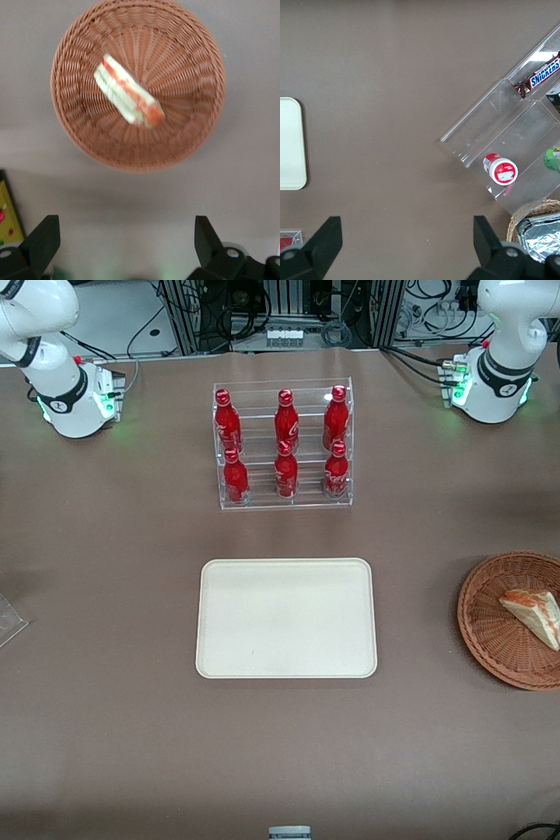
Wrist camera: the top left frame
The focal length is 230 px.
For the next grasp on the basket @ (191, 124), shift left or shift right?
Right, judging by the image.
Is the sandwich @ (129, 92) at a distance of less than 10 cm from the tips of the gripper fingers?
no
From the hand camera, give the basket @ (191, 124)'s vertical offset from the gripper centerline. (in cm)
Jog 5 cm up.
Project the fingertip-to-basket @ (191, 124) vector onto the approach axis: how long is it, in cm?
It's 28 cm.
